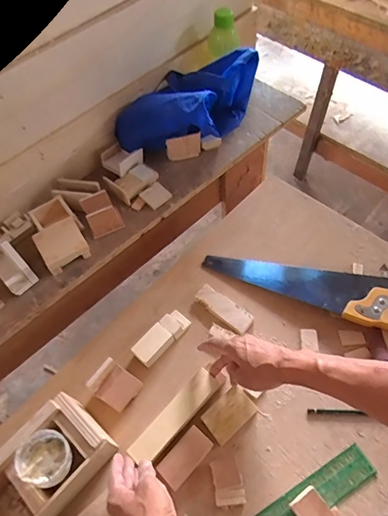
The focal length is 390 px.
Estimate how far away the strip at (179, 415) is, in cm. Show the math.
Opposite edges: (212, 375), (134, 461)
Real size ≈ 17.6 cm
Size in the image = √((212 − 134)² + (461 − 375)²) = 116 px
Distance from the camera = focal length × real size / size in the image = 390 × 17.6 / 116 = 59.2 cm
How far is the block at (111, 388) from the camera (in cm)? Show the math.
Opposite edges: (95, 372), (132, 400)
Real size ≈ 7.5 cm
Size in the image = √((132 − 95)² + (400 − 372)²) = 46 px
Distance from the camera = focal length × real size / size in the image = 390 × 7.5 / 46 = 63.6 cm
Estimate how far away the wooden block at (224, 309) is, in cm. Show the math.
Opposite edges: (200, 289), (249, 329)
Real size ≈ 11.4 cm
Size in the image = √((249 − 200)² + (329 − 289)²) = 63 px
Distance from the camera = focal length × real size / size in the image = 390 × 11.4 / 63 = 70.6 cm
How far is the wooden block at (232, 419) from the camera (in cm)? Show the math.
Opposite edges: (209, 432), (247, 395)
Real size ≈ 8.3 cm
Size in the image = √((247 − 209)² + (432 − 395)²) = 53 px
Distance from the camera = focal length × real size / size in the image = 390 × 8.3 / 53 = 61.1 cm
